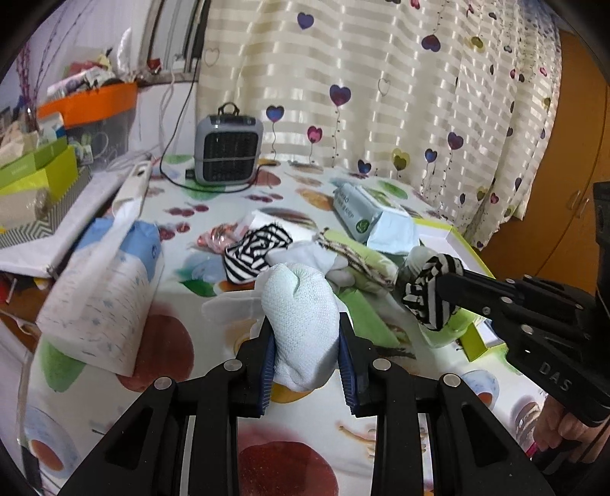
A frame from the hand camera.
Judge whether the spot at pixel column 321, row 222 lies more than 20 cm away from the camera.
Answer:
yes
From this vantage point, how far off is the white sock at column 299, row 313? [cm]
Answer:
The camera is 9.9 cm from the white sock at column 299, row 313.
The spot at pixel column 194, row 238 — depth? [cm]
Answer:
Estimated at 28.8 cm.
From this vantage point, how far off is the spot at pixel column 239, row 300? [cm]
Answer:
Estimated at 11.3 cm.
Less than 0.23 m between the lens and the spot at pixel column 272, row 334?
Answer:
yes
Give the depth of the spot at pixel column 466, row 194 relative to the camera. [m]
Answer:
About 0.787 m.
